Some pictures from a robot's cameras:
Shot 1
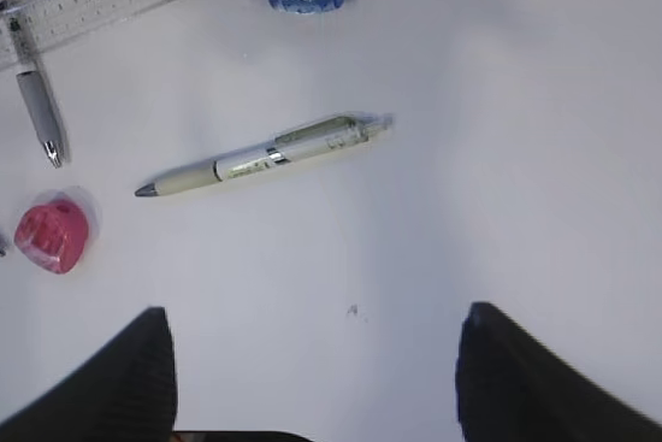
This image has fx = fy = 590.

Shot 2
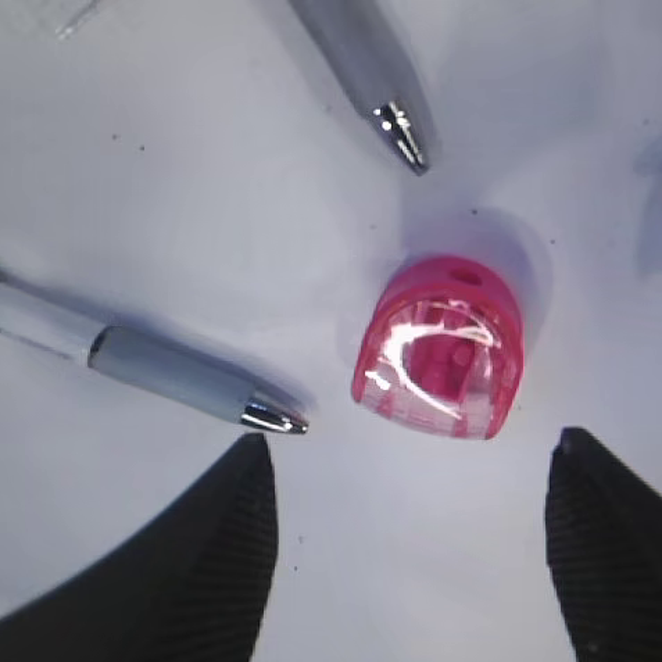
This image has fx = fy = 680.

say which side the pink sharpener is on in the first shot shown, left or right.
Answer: left
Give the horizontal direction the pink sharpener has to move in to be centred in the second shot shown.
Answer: left
